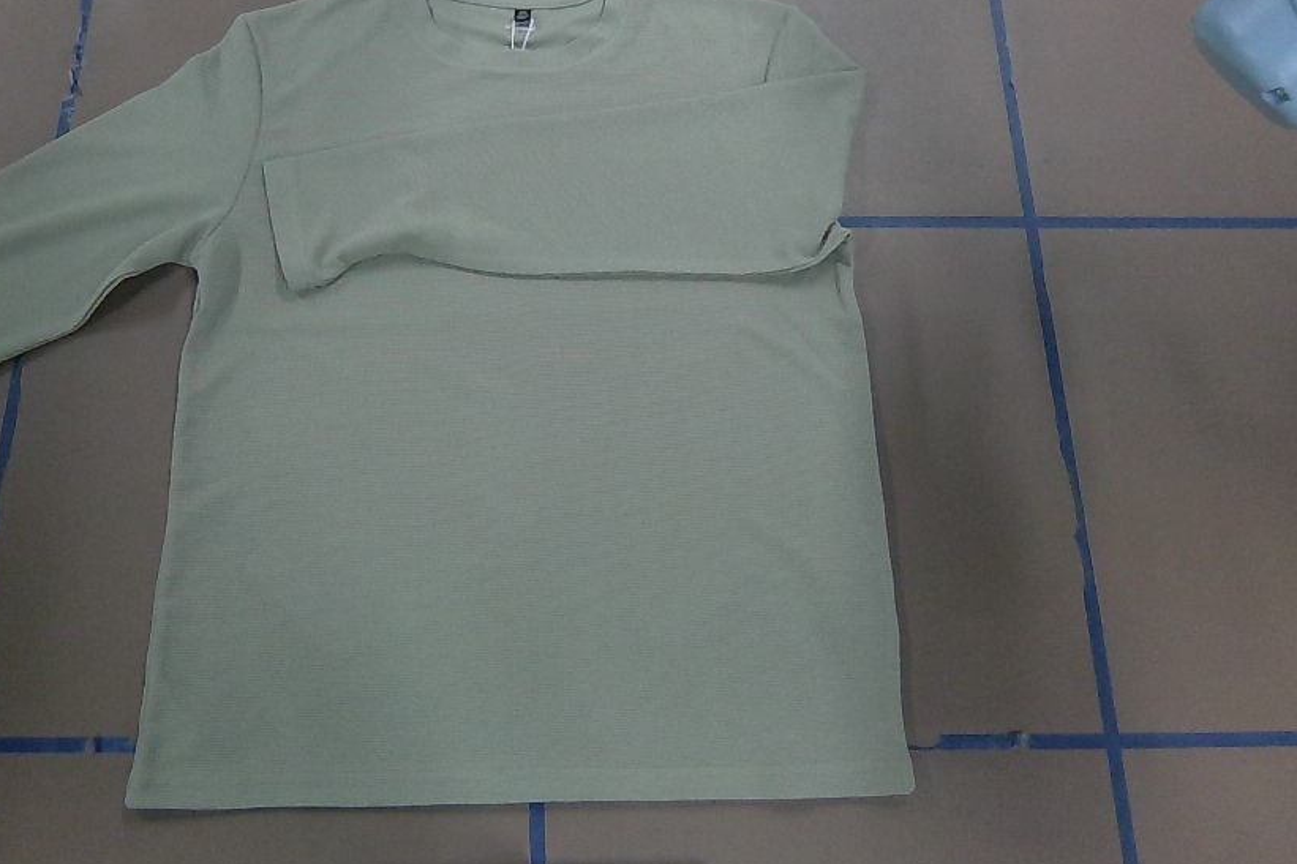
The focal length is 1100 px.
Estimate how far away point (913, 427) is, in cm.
84.3
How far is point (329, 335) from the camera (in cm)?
85.8
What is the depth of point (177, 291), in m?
0.870
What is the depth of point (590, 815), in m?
0.740
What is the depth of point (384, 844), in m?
0.733
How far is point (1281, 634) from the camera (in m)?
0.790
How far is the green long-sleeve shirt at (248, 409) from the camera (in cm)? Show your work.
True span: about 63.5 cm
Edges: (239, 13), (256, 805)
Span in pixels = sqrt((256 - 239)^2 + (805 - 13)^2) = 792 px
Distance = focal length * true span / span in pixels = 1100 * 63.5 / 792 = 88.2 cm
